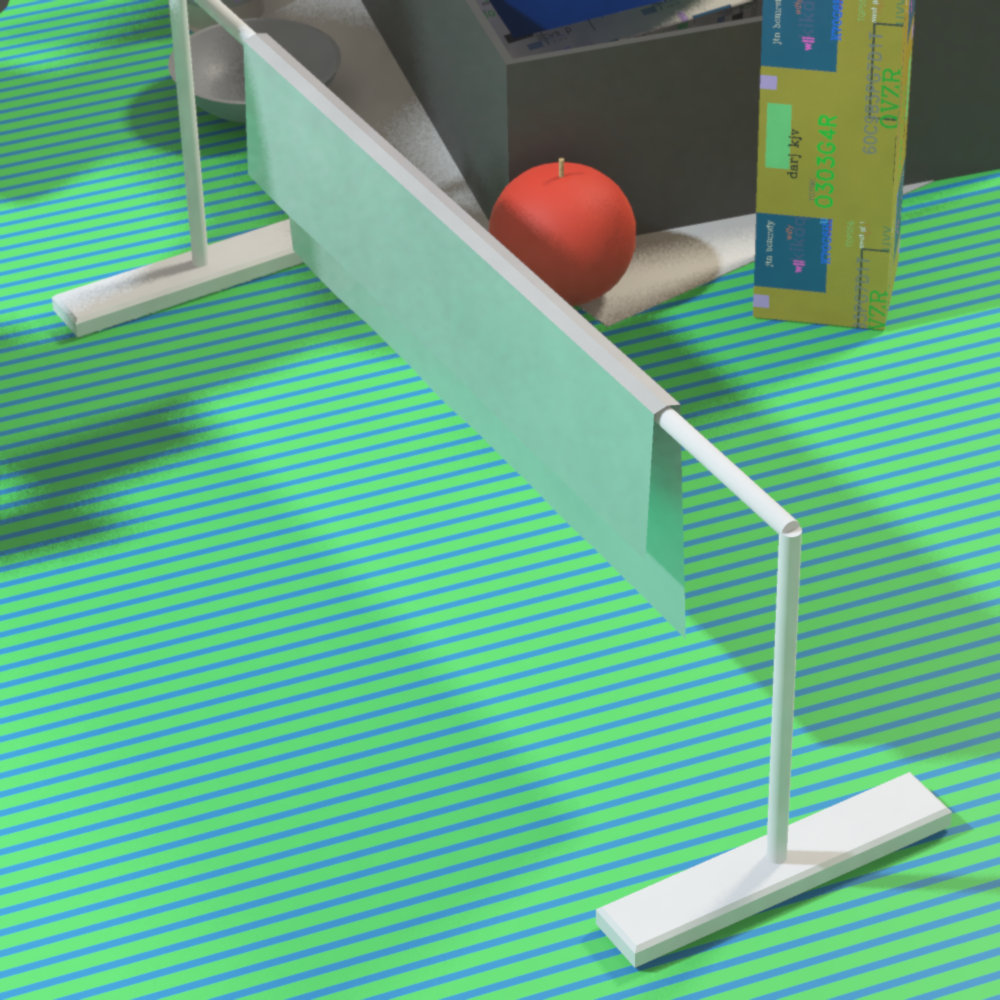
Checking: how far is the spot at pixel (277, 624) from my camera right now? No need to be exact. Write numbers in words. Five feet.
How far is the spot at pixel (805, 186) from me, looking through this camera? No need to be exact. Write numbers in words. Five feet.
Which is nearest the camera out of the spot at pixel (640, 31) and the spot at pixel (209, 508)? The spot at pixel (209, 508).
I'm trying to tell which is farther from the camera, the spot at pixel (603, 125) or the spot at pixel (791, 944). The spot at pixel (603, 125).
